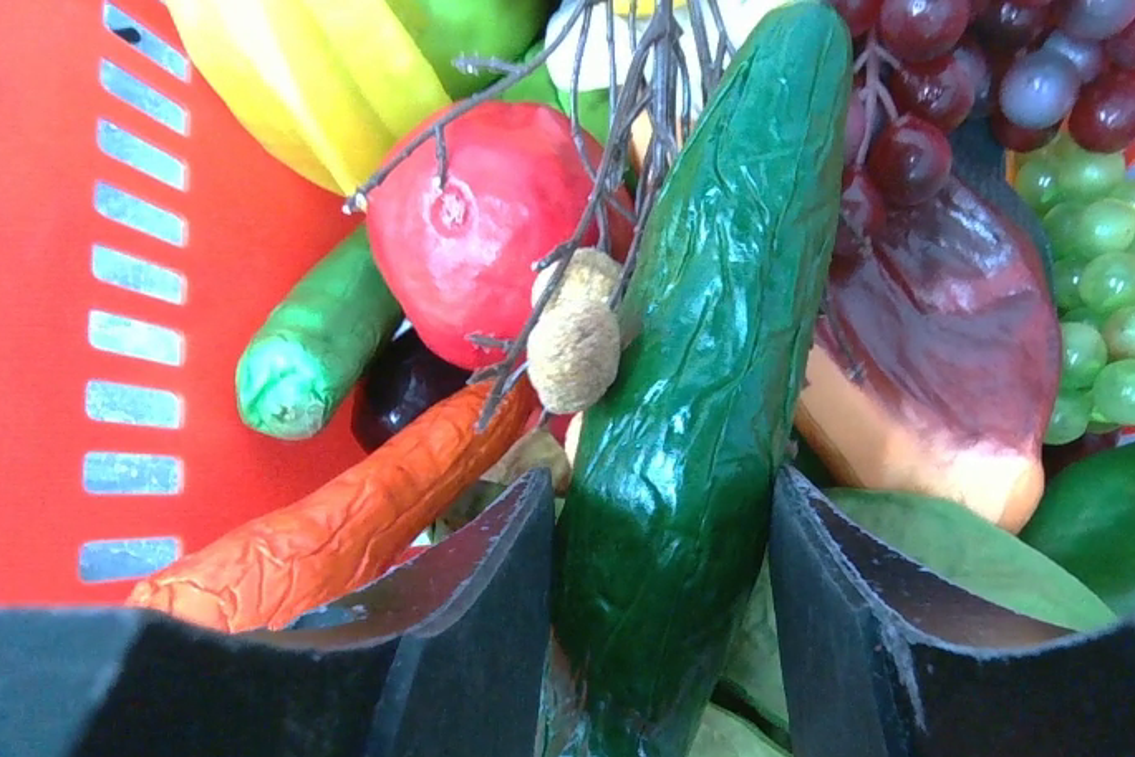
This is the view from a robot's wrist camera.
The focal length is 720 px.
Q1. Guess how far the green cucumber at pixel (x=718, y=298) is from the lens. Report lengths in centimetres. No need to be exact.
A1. 12cm.

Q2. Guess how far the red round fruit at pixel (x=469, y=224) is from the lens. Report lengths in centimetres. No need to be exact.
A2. 17cm.

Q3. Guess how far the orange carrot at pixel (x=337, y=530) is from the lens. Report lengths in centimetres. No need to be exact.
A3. 16cm.

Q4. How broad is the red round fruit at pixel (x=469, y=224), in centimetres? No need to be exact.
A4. 4cm.

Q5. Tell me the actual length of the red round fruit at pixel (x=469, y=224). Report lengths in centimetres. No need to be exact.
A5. 7cm.

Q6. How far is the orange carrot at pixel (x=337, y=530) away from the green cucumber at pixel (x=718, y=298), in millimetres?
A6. 102mm.

